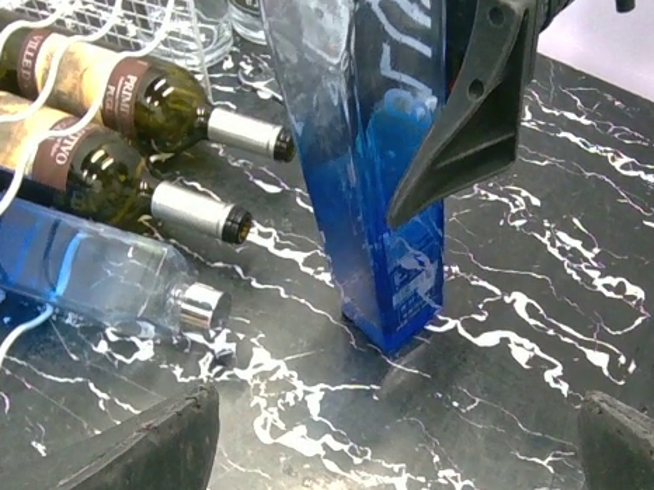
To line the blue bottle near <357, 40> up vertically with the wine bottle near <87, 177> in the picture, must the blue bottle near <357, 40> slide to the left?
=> yes
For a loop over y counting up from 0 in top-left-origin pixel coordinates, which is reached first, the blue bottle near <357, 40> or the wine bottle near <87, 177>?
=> the blue bottle
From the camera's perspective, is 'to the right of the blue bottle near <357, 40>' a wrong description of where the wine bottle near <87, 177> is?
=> yes
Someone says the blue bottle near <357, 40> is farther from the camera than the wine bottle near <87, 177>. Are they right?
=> no
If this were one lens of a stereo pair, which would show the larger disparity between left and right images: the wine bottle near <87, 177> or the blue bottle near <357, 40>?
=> the blue bottle
